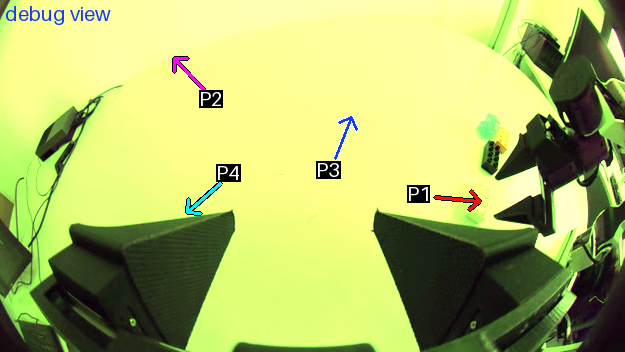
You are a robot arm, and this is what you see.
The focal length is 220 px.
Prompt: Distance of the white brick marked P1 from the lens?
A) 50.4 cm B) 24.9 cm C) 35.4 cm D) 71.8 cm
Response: B

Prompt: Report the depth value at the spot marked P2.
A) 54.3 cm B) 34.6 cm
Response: A

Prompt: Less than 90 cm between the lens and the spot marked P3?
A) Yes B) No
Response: A

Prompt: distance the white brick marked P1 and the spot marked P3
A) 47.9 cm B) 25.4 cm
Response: B

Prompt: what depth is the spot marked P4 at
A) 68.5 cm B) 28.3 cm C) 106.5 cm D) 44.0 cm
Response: B

